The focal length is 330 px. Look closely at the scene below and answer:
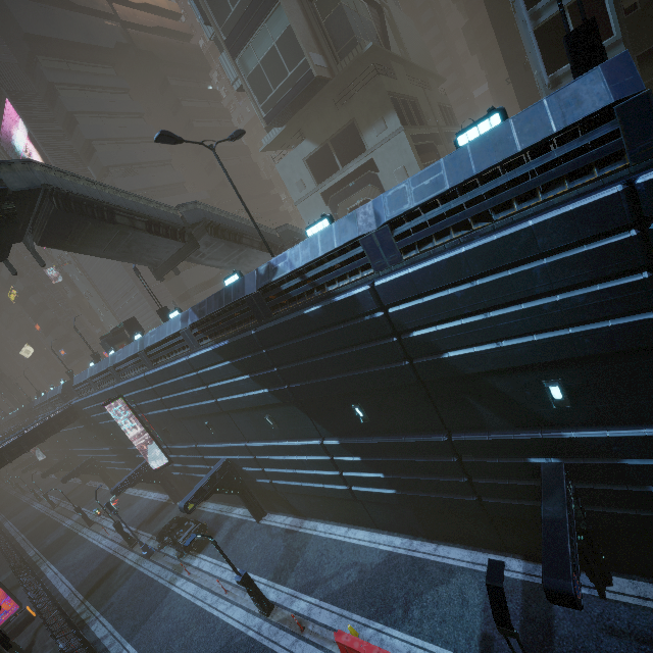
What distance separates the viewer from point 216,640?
15508mm

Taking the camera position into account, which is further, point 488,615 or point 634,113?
point 488,615

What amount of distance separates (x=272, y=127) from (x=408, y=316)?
25479 mm

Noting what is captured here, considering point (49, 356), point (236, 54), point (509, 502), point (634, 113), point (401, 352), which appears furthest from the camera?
point (49, 356)

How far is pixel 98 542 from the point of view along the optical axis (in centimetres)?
3008

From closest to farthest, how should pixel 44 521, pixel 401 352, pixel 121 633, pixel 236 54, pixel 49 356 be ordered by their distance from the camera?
pixel 401 352 → pixel 121 633 → pixel 236 54 → pixel 44 521 → pixel 49 356

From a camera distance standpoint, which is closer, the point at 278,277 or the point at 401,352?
the point at 401,352

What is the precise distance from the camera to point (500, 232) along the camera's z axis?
769 cm

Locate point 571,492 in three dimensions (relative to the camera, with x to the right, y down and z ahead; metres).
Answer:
(6.98, 4.72, 9.29)

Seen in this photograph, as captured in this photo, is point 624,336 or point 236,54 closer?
point 624,336

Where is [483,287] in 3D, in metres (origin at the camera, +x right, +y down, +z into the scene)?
(4.01, -1.01, 8.36)

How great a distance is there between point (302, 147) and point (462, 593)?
32.0 m

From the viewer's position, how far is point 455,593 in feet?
40.6

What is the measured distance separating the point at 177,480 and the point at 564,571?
29.4 metres

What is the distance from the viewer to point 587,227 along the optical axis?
6789 millimetres

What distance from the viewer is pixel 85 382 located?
96.8 ft

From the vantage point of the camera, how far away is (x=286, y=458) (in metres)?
17.3

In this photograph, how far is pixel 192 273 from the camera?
128 ft

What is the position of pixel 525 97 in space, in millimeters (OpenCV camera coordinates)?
(17603, -20214, 28812)

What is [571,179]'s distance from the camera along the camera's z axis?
23.1 feet

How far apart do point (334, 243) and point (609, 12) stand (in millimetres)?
16722

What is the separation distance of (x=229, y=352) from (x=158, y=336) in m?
6.73

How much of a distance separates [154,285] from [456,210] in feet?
129
